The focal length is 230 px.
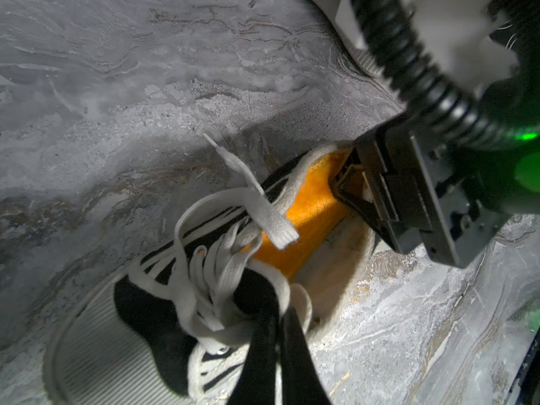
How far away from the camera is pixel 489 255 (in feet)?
0.898

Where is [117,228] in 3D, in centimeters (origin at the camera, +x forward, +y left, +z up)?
(16.7, 10.8, -1.7)

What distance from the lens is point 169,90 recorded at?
192 millimetres

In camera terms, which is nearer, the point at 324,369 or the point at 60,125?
the point at 60,125

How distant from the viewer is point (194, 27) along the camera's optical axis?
0.208m

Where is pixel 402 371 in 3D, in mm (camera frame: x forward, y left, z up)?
(214, -125, -148)

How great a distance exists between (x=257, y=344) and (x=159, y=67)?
8.34 inches

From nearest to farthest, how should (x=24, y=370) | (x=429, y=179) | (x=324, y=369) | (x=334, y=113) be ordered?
1. (x=429, y=179)
2. (x=24, y=370)
3. (x=324, y=369)
4. (x=334, y=113)

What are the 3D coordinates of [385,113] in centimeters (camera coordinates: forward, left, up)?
(26.1, -14.0, 10.0)

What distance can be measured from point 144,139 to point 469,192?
0.211 meters

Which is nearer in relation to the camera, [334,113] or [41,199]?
[41,199]

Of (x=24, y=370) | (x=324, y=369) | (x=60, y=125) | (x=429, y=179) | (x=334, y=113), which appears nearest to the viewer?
(x=429, y=179)

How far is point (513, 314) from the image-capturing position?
0.884ft

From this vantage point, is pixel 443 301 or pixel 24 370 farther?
pixel 443 301

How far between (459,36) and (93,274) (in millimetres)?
254

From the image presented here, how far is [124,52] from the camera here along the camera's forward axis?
18.7 cm

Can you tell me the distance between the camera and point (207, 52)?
208mm

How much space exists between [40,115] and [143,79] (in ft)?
0.237

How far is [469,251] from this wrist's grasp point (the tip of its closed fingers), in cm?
9.3

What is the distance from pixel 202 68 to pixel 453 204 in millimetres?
213

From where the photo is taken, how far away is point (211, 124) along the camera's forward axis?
0.199 metres

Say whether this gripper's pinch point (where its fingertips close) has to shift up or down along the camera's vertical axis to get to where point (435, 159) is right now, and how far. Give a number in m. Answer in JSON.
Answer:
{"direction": "up", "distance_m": 0.063}

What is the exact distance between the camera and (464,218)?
0.099m

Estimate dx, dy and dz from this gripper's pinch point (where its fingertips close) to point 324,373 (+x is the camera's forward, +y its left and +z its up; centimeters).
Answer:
(9.5, -4.1, -8.7)

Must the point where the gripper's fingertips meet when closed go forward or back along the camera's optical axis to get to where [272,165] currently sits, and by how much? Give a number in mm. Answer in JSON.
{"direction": "forward", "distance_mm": 111}

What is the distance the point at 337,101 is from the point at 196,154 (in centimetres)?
16.0

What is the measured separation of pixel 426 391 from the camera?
0.713ft
